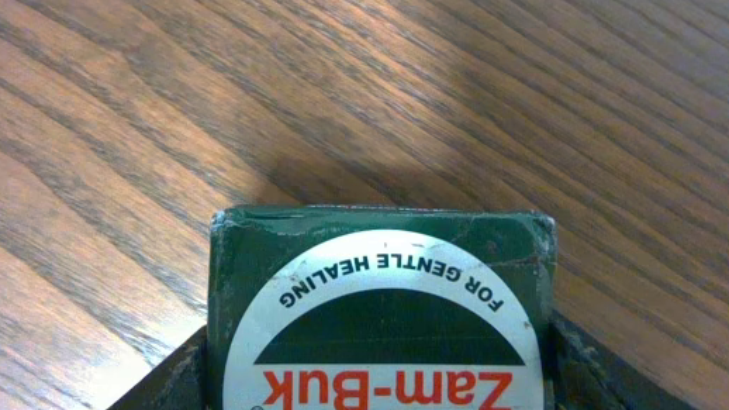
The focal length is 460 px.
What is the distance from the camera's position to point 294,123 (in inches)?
4.27

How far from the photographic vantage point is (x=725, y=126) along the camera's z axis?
4.55 inches

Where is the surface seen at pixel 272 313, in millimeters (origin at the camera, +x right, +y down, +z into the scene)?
(-15, 18, 75)

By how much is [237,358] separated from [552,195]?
81mm

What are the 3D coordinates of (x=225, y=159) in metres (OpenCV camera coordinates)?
(-0.033, -0.011, 0.107)

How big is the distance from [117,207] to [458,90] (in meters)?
0.09

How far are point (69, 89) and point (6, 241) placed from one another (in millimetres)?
38

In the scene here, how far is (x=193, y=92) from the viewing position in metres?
0.11

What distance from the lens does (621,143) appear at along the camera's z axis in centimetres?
11.3

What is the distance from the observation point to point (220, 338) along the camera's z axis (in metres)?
0.07

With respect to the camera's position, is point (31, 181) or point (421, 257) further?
point (31, 181)

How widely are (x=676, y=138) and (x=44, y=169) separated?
154mm

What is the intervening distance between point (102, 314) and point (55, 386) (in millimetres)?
18

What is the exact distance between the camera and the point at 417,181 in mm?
110

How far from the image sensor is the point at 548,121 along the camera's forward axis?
0.369ft

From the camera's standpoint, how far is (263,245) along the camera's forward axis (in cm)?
7.6

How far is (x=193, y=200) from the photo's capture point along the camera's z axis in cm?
10.6

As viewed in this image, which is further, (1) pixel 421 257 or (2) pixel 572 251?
(2) pixel 572 251

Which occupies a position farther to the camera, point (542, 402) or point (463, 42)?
point (463, 42)

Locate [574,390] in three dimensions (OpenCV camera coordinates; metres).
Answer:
(0.031, 0.027, 0.068)
